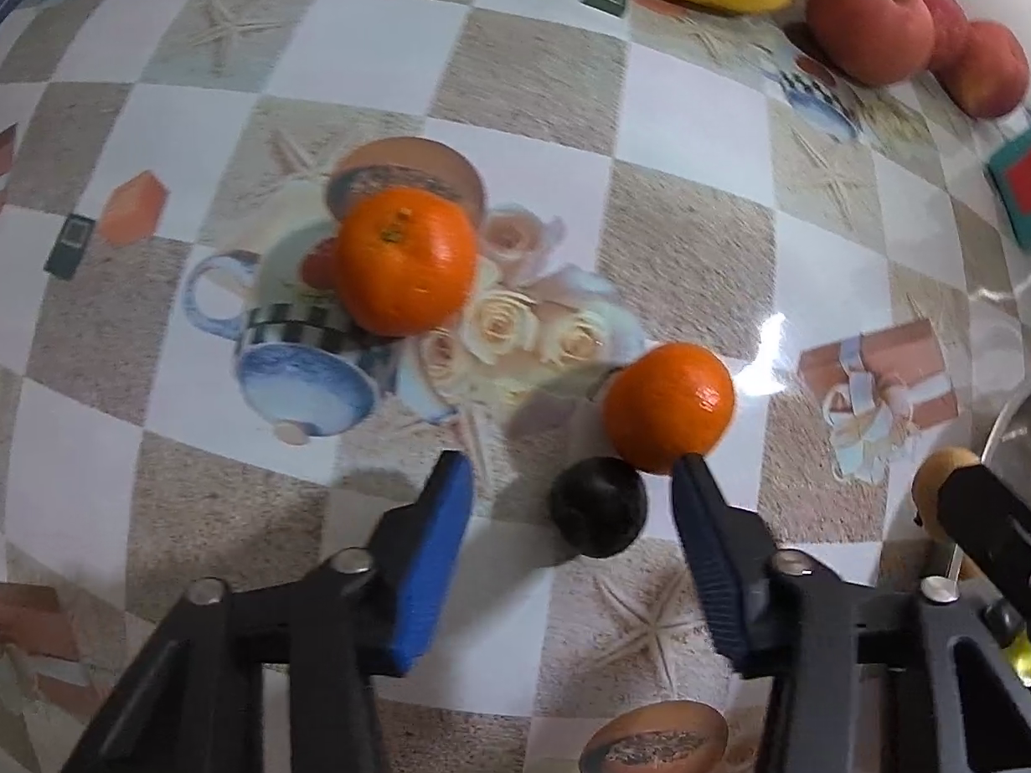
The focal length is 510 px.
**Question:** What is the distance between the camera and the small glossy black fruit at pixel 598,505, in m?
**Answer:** 0.125 m

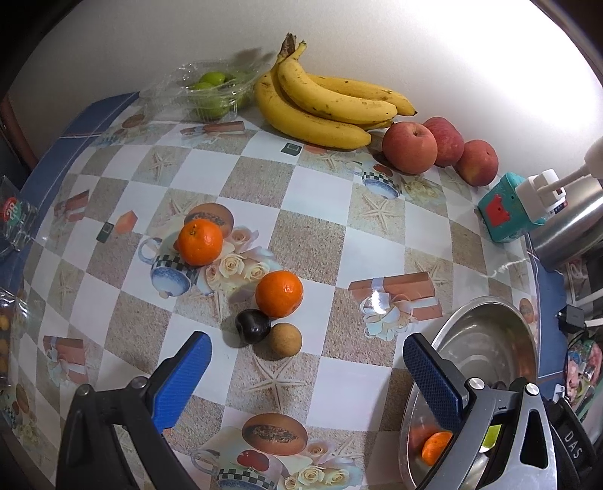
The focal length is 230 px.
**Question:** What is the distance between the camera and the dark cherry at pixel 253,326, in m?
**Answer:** 0.161 m

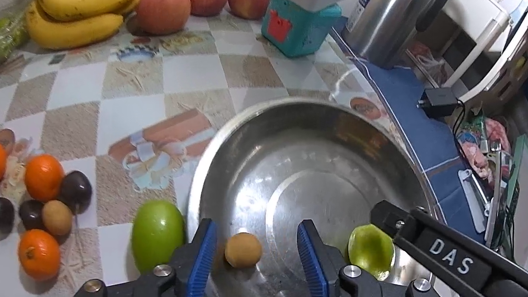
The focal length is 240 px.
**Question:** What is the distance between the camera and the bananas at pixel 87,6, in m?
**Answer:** 0.197 m

